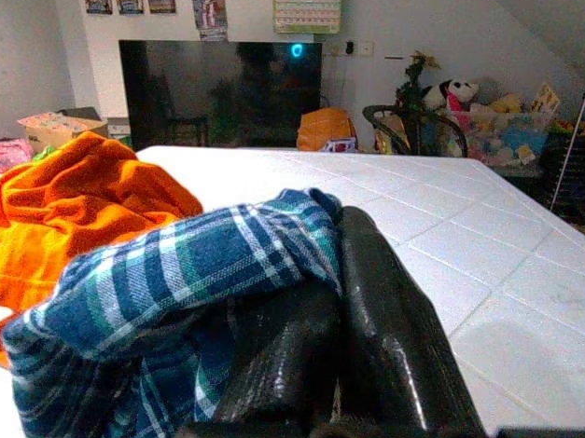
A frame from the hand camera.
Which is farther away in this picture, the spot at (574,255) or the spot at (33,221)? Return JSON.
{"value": "spot at (574,255)"}

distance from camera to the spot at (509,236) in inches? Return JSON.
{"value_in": 18.9}

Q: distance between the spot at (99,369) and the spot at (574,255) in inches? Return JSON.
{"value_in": 20.1}

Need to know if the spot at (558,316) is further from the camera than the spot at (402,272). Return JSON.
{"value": true}

